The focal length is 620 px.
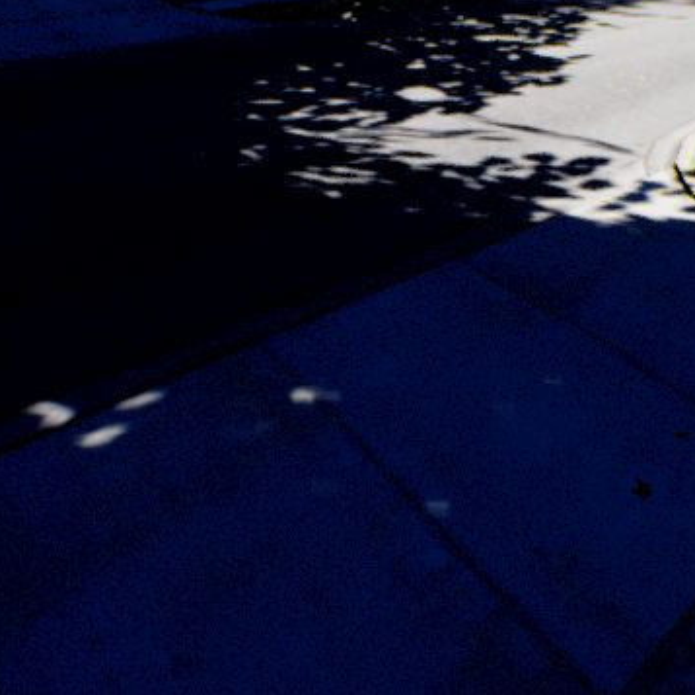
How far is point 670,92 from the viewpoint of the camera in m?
9.76

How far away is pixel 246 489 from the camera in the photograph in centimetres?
384

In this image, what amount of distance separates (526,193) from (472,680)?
525 centimetres

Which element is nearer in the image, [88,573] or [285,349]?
[88,573]

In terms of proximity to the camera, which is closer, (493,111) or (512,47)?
(493,111)

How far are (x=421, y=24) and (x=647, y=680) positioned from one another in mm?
13913

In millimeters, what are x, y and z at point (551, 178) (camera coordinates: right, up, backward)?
(2484, 2067, -7176)

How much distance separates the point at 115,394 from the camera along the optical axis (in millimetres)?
4554

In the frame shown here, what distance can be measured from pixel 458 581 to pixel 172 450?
1914 millimetres

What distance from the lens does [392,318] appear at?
511cm

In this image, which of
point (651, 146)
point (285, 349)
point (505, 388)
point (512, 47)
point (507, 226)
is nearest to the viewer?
point (505, 388)

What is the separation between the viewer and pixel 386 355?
4.74 m

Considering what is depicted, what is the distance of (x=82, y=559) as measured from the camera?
3.56 metres

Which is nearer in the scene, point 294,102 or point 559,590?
point 559,590

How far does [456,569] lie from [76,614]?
1.91m

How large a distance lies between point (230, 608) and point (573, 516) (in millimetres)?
1949

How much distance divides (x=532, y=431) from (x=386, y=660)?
67.6 inches

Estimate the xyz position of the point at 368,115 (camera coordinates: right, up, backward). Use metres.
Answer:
(0.33, 3.44, -8.84)

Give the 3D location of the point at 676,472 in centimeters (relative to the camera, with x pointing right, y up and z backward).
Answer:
(209, -77, -390)

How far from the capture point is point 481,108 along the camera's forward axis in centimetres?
909

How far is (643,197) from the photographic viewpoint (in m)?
6.75

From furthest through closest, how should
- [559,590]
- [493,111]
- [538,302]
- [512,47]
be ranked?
[512,47] > [493,111] > [538,302] > [559,590]

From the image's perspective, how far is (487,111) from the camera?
29.4 feet
